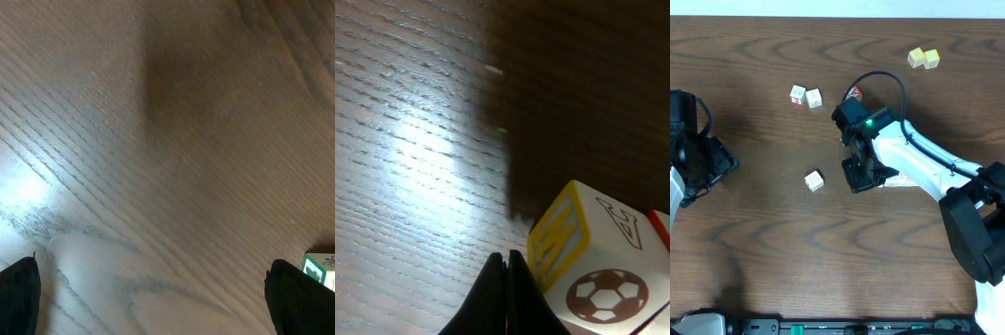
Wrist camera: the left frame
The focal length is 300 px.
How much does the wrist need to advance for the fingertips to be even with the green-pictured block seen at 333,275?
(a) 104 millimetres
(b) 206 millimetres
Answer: (a)
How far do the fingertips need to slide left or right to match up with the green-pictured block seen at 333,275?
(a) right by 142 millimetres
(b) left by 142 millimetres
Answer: (a)
